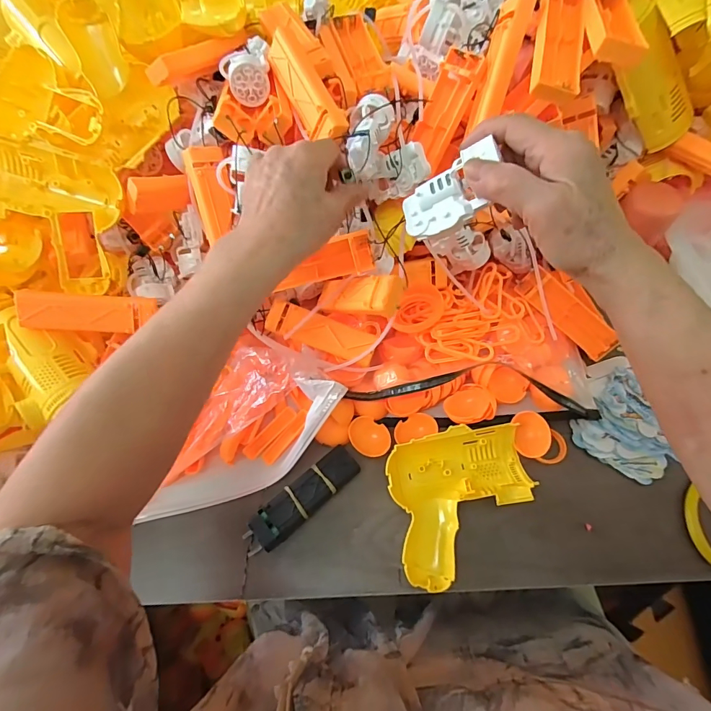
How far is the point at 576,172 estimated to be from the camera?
0.218 m

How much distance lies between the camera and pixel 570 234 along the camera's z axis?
222 millimetres

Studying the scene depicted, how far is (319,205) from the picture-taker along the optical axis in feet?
0.903

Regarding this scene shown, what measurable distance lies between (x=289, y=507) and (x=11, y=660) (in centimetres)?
22.1

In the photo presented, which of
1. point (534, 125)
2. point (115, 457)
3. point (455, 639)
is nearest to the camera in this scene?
point (115, 457)

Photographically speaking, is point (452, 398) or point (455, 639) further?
point (452, 398)

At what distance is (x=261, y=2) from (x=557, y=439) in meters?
0.577

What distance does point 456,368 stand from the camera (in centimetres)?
40.1

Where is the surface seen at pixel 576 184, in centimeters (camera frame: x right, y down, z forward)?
(11.8, -9.1, 21.6)

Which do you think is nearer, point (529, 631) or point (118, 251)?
point (529, 631)

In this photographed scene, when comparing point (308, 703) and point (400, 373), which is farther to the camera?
point (400, 373)

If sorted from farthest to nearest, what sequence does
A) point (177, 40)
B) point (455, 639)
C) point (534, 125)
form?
1. point (177, 40)
2. point (455, 639)
3. point (534, 125)

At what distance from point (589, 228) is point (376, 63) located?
0.977 ft

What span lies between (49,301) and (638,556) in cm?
56.2

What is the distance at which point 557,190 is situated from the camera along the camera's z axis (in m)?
0.217

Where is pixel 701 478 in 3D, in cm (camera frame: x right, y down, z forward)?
(20.6, 7.3, 24.1)

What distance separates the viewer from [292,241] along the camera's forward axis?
267 millimetres

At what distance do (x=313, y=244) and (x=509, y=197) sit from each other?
126 mm

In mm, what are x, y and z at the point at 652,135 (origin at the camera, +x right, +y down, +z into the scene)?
(283, -210, 387)

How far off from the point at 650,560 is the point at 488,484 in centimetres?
14.9

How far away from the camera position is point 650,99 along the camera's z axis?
0.362 metres

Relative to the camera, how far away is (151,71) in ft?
1.196

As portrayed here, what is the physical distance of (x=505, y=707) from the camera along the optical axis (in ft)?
0.686
